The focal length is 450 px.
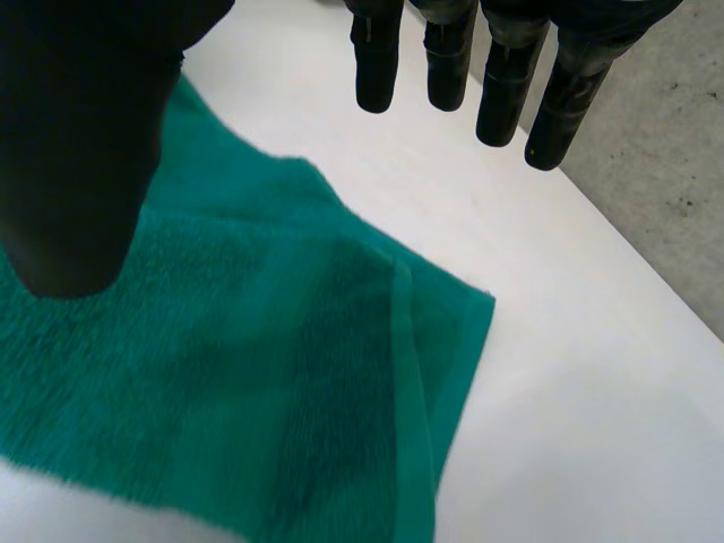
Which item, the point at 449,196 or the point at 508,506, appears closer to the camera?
the point at 508,506

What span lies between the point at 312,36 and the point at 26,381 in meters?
0.439

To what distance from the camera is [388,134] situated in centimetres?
42.4

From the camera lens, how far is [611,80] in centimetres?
55.2

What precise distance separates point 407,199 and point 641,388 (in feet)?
0.806

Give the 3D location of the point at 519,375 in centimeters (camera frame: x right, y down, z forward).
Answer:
(10.9, 7.2, 29.9)

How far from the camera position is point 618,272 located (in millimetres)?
486

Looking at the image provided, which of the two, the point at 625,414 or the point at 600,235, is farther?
the point at 600,235

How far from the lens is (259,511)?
17.2 cm

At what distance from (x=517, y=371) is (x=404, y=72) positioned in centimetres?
39.9

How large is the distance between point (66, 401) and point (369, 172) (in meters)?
0.265

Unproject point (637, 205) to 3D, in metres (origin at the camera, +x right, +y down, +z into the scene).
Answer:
(0.350, -0.078, 0.553)

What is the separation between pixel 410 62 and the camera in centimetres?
58.2

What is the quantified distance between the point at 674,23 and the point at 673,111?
0.096 metres

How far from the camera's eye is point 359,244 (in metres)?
0.280

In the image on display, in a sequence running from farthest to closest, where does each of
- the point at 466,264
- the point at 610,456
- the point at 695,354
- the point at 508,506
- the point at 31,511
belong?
the point at 695,354
the point at 466,264
the point at 610,456
the point at 508,506
the point at 31,511

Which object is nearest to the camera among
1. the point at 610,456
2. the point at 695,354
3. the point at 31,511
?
the point at 31,511

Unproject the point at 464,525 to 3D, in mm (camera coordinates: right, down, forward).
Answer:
(51, 124, 213)

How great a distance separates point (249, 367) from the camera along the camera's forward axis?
0.679 feet

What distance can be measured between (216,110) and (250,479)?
0.838 ft

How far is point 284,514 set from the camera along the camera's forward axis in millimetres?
174

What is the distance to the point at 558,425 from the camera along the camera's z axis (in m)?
0.286
